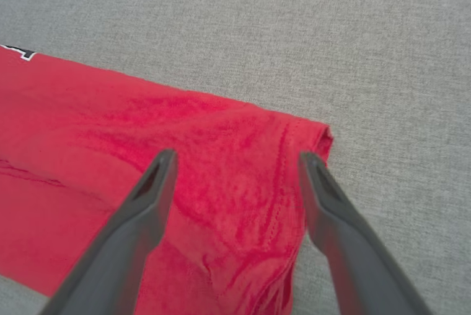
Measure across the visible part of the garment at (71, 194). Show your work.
Actual size ≈ 14.6 cm
Endpoints: (44, 293), (106, 70)
Size in pixels = sqrt((106 - 44)^2 + (293 - 70)^2) = 231 px
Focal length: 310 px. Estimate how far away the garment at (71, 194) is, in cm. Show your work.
Distance = focal length * actual size / size in pixels = 310 * 14.6 / 231 = 19.6 cm
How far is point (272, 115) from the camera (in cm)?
15.9
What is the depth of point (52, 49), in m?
0.249
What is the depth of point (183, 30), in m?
0.221
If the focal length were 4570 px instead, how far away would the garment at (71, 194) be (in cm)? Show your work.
Distance = focal length * actual size / size in pixels = 4570 * 14.6 / 231 = 288.8 cm
